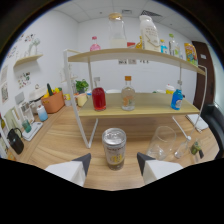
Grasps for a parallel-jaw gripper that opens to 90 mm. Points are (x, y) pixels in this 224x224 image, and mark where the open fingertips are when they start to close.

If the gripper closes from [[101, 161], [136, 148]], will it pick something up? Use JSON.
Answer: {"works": false, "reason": "slips"}

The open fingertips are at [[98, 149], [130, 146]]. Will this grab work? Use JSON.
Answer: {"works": true}

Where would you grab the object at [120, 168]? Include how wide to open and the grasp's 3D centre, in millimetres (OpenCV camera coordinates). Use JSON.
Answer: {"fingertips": [[99, 144], [129, 142]], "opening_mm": 76, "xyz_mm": [6, 77, 203]}

